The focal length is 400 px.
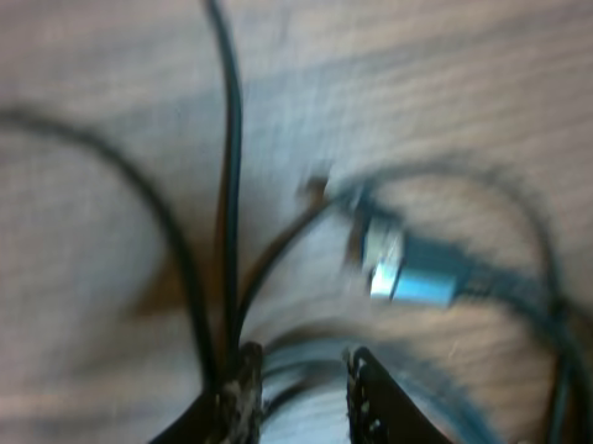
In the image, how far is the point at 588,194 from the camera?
0.481 feet

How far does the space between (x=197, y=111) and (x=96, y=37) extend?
3.6 cm

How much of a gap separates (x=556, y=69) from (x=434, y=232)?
0.077 metres

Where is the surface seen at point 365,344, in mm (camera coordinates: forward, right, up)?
(136, 23, -42)

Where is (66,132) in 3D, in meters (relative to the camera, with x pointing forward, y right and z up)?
(0.121, -0.068, 0.027)

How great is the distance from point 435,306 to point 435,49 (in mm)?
89

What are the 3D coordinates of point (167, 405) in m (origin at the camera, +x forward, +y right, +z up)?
(0.127, -0.041, -0.058)

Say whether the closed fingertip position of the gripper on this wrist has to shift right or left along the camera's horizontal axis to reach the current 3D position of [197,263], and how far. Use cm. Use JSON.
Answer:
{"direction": "left", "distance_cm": 3.4}

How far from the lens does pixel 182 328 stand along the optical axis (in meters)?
0.127

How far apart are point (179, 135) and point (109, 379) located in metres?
0.078

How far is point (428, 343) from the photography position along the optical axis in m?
0.139

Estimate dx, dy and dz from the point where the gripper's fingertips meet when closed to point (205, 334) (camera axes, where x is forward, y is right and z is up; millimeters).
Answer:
(33, -31, -2)

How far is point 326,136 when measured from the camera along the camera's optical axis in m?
0.132

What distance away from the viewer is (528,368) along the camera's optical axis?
5.72 inches

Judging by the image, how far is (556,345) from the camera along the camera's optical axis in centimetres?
14.7

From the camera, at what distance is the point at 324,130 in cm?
13.2

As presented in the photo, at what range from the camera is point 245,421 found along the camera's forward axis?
0.073 metres

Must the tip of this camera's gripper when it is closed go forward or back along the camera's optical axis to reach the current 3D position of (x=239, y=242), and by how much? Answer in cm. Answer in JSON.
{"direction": "forward", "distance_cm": 3.4}

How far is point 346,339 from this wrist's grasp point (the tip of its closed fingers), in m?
0.043

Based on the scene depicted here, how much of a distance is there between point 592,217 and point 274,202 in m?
0.121

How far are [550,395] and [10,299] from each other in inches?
7.37

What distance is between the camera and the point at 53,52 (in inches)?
4.71
